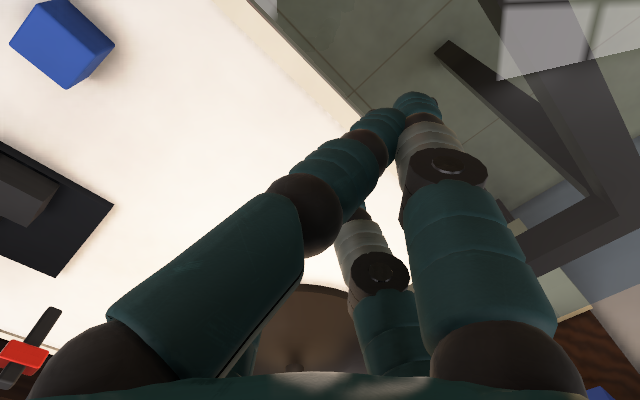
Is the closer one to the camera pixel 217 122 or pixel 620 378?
pixel 217 122

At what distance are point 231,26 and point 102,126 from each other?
0.131 metres

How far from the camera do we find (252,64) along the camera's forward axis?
0.774 ft

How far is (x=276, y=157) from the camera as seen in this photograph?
28.2cm

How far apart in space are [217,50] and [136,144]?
106mm

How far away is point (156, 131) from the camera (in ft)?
0.869

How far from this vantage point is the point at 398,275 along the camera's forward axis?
0.099m

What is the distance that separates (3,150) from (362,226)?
30.6 centimetres

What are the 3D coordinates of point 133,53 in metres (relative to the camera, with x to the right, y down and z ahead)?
(-0.128, -0.100, 0.229)

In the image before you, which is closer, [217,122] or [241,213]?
[241,213]

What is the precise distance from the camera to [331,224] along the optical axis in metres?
0.070

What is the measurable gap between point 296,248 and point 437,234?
2.6 centimetres

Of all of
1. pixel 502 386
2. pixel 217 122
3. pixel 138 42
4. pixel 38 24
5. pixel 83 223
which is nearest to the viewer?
pixel 502 386

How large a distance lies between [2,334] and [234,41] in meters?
0.484

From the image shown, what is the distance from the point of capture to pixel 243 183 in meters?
0.297

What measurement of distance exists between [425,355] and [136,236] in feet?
1.072

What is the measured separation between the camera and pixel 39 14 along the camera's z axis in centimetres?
19.0

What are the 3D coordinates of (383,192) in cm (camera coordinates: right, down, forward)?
(5.8, -0.7, 30.7)

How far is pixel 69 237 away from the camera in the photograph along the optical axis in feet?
1.051

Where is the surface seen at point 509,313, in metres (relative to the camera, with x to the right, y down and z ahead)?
(0.026, 0.016, 0.047)

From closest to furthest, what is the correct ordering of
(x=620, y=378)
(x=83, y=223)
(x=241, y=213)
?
(x=241, y=213)
(x=83, y=223)
(x=620, y=378)

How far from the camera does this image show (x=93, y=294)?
386 millimetres

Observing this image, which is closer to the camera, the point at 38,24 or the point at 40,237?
the point at 38,24
